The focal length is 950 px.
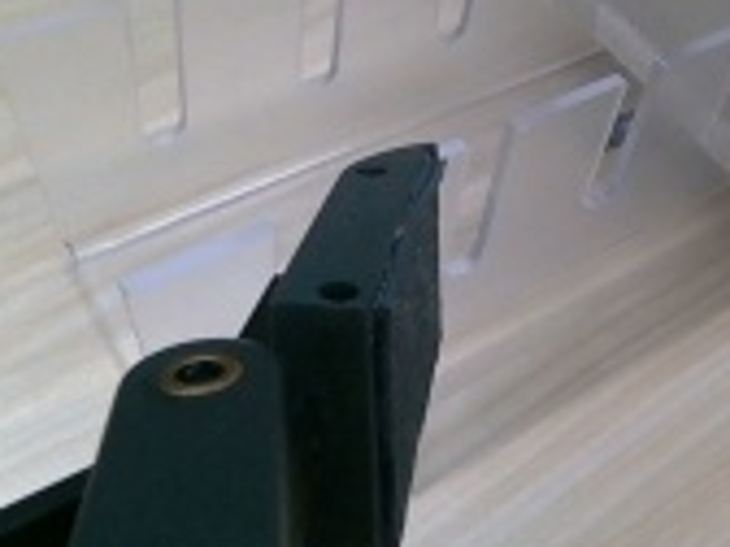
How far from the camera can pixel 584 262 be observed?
23.9cm

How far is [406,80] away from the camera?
0.25m

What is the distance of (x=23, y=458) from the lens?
0.698 feet

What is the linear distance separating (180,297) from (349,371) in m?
0.08

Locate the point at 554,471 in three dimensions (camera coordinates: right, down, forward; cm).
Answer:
(4.2, 4.4, 20.9)

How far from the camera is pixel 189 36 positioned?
0.21 metres

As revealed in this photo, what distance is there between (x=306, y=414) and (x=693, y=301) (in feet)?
0.57

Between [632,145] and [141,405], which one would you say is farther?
[632,145]

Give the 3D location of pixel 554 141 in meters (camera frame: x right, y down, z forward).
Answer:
(0.038, -0.027, 0.186)

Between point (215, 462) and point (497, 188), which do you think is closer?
point (215, 462)

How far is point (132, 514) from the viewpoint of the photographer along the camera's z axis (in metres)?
0.07

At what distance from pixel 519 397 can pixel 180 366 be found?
0.15m

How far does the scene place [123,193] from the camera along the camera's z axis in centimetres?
23.3

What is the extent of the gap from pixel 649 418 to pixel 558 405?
22 millimetres

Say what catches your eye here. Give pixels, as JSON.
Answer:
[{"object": "clear slotted acrylic rack", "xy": [288, 119]}]

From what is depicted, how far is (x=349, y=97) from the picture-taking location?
0.804 feet

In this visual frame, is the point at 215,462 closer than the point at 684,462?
Yes

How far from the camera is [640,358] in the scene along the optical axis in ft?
0.74
